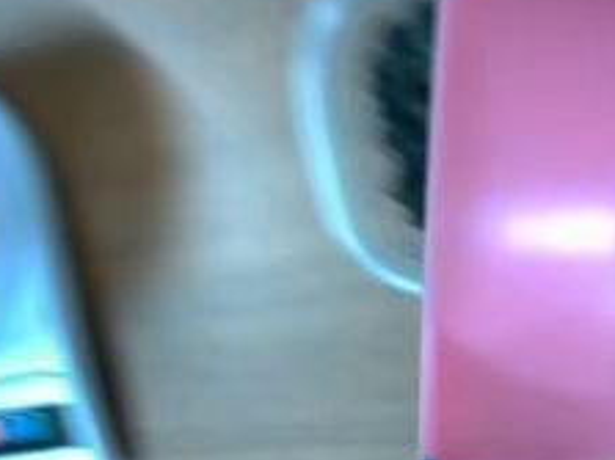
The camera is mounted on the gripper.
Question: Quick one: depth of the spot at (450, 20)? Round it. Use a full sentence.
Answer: The range from the camera to the spot at (450, 20) is 11 centimeters.

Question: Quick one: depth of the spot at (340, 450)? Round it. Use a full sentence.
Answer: The range from the camera to the spot at (340, 450) is 39 centimeters.

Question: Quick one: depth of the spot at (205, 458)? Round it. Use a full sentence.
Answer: The range from the camera to the spot at (205, 458) is 43 centimeters.

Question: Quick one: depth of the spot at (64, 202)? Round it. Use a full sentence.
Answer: The range from the camera to the spot at (64, 202) is 45 centimeters.

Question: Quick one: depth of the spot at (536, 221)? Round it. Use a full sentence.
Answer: The range from the camera to the spot at (536, 221) is 10 centimeters.

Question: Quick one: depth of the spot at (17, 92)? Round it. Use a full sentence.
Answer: The range from the camera to the spot at (17, 92) is 46 centimeters.

